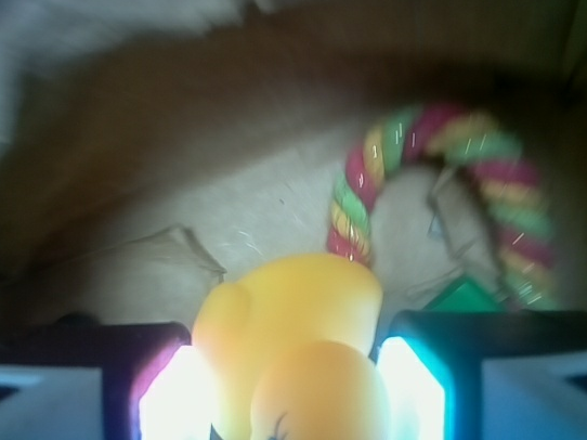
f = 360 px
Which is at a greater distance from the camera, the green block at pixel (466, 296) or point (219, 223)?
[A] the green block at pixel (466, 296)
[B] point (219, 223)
B
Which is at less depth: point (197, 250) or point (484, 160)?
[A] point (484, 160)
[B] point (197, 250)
A
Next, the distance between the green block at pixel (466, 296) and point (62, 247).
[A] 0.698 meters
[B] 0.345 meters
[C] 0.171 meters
C
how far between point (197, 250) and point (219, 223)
0.015 meters.
